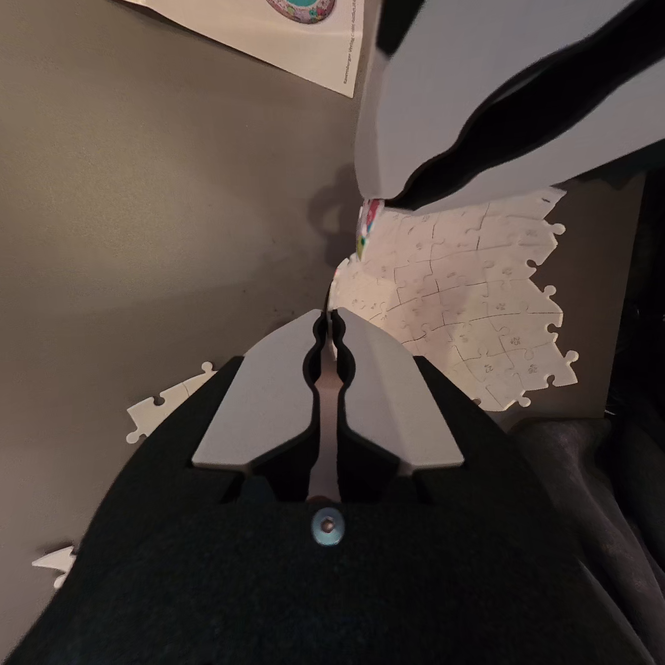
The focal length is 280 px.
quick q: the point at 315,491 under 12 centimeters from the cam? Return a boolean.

false

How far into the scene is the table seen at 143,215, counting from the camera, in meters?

0.142 meters

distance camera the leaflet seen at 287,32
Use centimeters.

15.1 centimeters

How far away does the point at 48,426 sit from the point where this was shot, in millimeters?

141 millimeters

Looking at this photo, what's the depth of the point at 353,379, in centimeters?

8.6 centimeters

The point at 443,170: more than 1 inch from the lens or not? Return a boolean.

true

